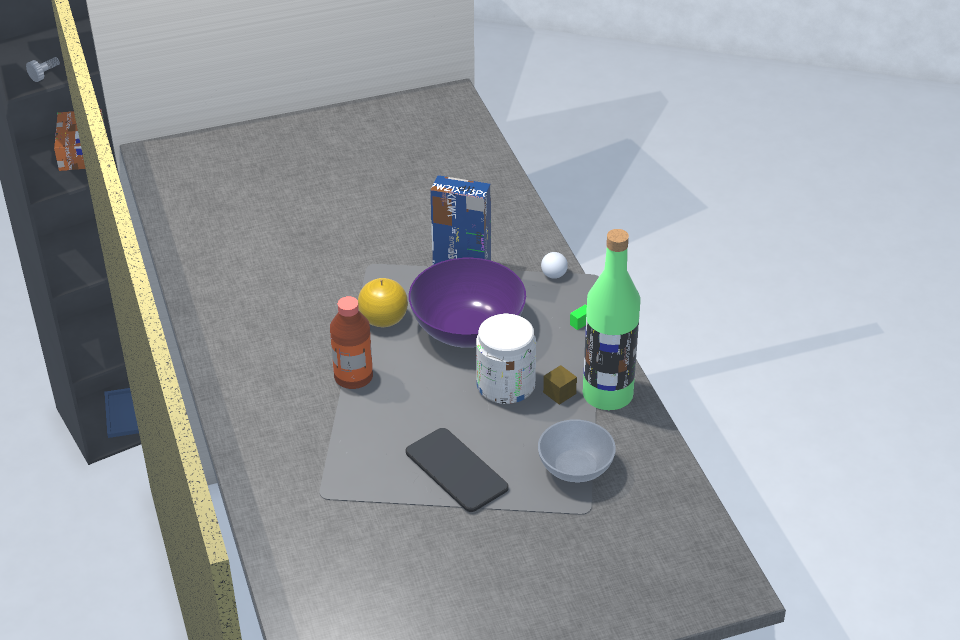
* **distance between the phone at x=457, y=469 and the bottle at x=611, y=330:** 29 centimeters
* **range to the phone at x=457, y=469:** 236 centimeters
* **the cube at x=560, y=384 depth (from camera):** 245 centimeters
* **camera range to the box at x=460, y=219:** 259 centimeters
